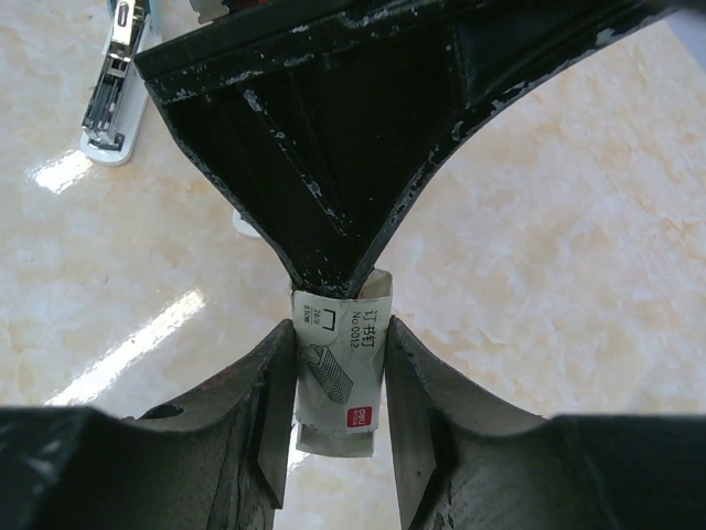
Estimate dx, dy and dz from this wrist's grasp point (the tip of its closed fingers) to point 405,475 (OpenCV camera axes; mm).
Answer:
(15, 25, -56)

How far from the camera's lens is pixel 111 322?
269 mm

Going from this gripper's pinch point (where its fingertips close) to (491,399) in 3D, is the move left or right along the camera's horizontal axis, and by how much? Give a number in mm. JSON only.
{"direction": "right", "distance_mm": 30}

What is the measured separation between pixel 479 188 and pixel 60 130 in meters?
0.307

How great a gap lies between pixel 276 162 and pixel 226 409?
58 millimetres

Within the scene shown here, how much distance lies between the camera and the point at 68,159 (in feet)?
0.914

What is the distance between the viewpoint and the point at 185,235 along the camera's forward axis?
11.40 inches

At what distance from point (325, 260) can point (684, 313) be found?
0.416 m

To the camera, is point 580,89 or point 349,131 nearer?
point 349,131

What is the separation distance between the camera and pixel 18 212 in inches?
10.46

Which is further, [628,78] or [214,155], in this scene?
[628,78]

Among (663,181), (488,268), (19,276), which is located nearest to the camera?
(19,276)

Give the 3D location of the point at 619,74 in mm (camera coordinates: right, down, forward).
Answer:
(264, -192, 423)

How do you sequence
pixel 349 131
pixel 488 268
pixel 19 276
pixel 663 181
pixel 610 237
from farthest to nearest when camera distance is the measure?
pixel 663 181, pixel 610 237, pixel 488 268, pixel 19 276, pixel 349 131

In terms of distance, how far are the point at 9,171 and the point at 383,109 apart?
0.939 ft

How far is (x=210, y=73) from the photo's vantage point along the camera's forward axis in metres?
0.082

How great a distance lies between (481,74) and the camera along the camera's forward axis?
0.240ft

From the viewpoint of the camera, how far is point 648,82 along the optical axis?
1.416ft

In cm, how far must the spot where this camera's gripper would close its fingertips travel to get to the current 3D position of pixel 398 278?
18.0

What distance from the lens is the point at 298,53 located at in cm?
7.6

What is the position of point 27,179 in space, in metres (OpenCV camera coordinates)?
(-0.206, -0.056, 0.270)

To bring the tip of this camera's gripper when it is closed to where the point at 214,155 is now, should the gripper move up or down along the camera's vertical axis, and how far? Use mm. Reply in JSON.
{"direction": "up", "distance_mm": 47}

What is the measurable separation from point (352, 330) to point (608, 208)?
0.357 metres

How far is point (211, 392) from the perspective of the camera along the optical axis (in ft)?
0.277

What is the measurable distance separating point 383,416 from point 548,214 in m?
0.221

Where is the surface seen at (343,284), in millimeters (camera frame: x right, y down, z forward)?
(-3, 4, 123)

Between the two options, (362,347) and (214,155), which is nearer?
(214,155)
